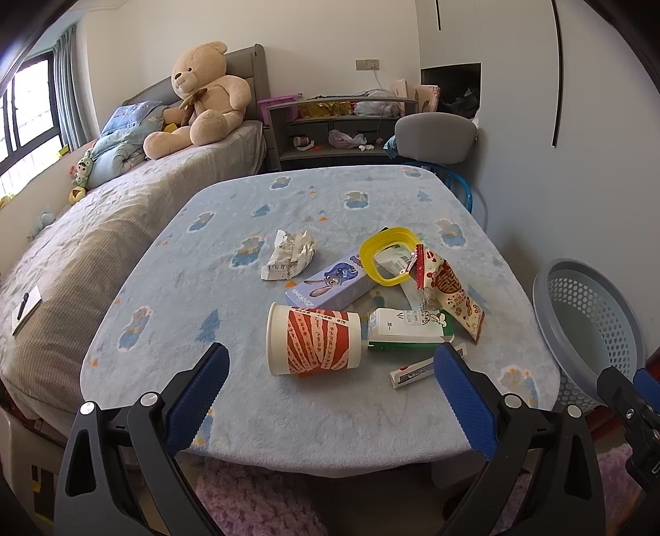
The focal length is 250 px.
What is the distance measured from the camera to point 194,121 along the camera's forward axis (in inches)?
36.67

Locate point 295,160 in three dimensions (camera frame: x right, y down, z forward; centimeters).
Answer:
(-20.4, -68.5, 131.2)

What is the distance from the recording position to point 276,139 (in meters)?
1.216

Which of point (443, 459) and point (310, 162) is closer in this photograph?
point (443, 459)

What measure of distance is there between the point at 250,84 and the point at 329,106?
60.5cm

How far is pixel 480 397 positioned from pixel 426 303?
8.15 inches

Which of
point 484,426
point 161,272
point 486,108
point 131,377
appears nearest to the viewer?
point 484,426

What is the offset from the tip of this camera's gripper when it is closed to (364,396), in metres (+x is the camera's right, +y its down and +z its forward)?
(0.031, 0.074, 0.091)

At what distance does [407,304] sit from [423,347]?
0.079m

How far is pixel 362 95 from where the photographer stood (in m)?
1.404

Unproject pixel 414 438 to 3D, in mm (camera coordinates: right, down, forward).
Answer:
(73, 138, 185)

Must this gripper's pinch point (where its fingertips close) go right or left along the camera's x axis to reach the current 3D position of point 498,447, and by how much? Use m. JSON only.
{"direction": "right", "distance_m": 0.046}

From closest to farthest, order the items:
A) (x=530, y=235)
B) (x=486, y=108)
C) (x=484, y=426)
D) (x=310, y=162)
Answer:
(x=484, y=426), (x=530, y=235), (x=486, y=108), (x=310, y=162)

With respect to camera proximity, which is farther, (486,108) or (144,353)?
(486,108)

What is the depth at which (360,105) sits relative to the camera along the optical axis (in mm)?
1395

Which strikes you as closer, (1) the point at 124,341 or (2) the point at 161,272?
(1) the point at 124,341

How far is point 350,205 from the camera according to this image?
0.493m

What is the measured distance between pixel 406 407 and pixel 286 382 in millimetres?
120

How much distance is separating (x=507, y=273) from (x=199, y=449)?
45.7cm

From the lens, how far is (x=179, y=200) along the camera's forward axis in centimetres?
73.9

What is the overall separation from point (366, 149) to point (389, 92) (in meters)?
0.629

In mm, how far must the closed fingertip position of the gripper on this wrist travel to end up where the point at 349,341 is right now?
85

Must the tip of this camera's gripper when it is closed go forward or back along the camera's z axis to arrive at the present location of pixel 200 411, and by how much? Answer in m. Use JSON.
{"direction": "back", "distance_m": 0.053}

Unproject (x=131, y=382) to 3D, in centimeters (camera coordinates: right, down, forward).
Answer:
(-25.7, 12.9, 23.2)

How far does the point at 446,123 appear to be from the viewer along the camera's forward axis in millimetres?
759

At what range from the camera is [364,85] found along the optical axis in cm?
145.8

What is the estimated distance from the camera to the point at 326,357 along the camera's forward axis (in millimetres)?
210
